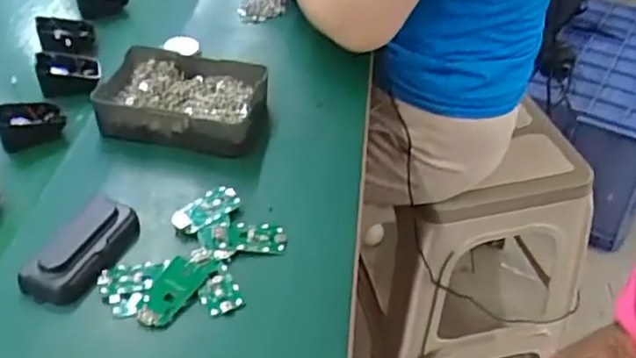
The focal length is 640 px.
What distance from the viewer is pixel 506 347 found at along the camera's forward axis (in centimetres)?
121.3

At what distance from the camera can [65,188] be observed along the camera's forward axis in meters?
0.61

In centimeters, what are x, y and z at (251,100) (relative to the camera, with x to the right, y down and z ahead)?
(-7.0, -8.3, 67.5)

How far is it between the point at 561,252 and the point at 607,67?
645mm

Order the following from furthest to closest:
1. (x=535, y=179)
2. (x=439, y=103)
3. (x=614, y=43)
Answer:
1. (x=614, y=43)
2. (x=535, y=179)
3. (x=439, y=103)

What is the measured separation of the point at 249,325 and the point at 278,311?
27 millimetres

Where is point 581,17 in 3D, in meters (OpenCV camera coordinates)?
(0.690, -0.423, 1.683)

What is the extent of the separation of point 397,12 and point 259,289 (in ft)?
1.25

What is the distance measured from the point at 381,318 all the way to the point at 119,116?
0.78 metres

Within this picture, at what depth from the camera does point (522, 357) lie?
4.125 feet

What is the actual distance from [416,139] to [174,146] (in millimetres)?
372

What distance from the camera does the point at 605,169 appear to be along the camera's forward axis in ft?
4.73

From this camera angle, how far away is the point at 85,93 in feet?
2.39

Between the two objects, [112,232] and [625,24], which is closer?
[112,232]

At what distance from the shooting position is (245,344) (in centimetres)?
50.4

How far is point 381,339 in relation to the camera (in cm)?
126.5

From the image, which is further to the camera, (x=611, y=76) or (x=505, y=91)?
(x=611, y=76)

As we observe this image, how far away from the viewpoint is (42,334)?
0.48 meters

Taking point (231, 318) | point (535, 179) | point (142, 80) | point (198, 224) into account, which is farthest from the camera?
point (535, 179)

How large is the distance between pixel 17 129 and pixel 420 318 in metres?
0.73

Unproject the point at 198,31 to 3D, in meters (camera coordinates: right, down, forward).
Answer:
(-0.152, -0.188, 0.814)

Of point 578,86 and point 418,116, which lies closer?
point 418,116

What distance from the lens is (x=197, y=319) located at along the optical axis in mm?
507
